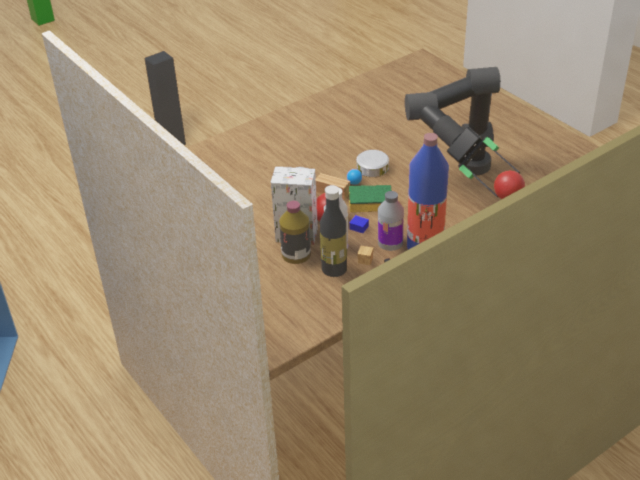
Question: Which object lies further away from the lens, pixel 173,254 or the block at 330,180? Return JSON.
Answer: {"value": "block at 330,180"}

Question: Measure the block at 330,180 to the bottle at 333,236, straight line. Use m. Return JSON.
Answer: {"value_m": 0.33}

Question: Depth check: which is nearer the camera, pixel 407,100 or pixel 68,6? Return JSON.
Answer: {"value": "pixel 407,100"}

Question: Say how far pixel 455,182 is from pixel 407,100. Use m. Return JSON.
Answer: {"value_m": 0.28}

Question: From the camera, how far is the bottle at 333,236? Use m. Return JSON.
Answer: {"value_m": 2.13}

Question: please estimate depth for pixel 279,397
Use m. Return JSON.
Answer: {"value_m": 2.81}

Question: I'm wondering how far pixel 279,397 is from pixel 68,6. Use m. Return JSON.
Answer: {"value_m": 2.86}

